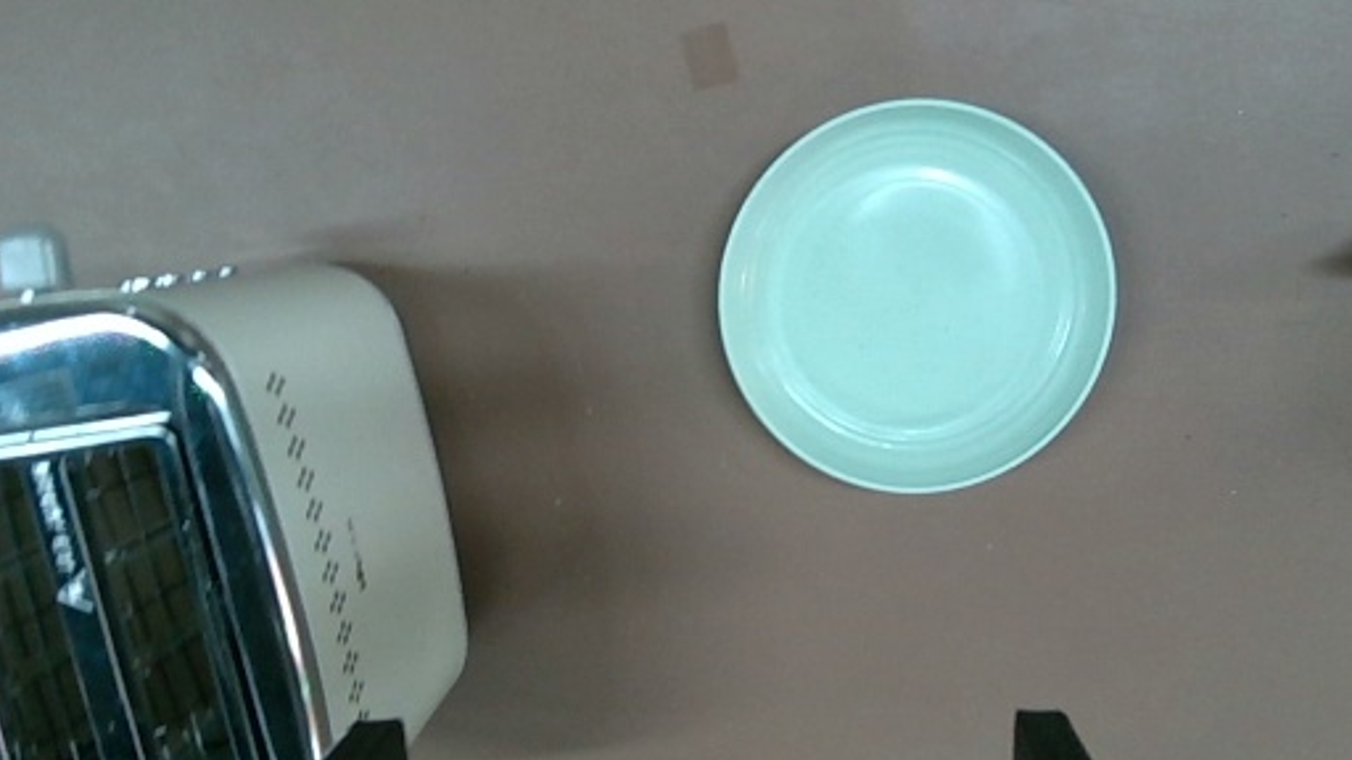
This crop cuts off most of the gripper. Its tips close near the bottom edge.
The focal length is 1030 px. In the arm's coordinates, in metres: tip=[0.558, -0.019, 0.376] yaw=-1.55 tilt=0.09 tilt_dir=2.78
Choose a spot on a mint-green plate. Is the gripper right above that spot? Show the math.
Mint-green plate: at (917, 267)
Where the gripper would land: (786, 349)
Offset right in the picture ≈ 0.069 m
Offset up in the picture ≈ 0.042 m
Picture right, in the arm's axes = (cos(yaw), sin(yaw)) = (cos(-1.55), sin(-1.55)) = (0.021, -1.000)
Picture up, in the arm's axes = (-sin(yaw), cos(yaw)) = (1.000, 0.021)
Move = offset right × picture right + offset up × picture up = 0.069 × (0.021, -1.000) + 0.042 × (1.000, 0.021) = (0.043, -0.068) m
New position = tip + move = (0.558, -0.019) + (0.043, -0.068) = (0.601, -0.087) m
Distance to move = √(0.043² + (-0.068)²) = 0.080 m
Lined up (within 0.02 m)? 0.080 ≥ 0.02, so no
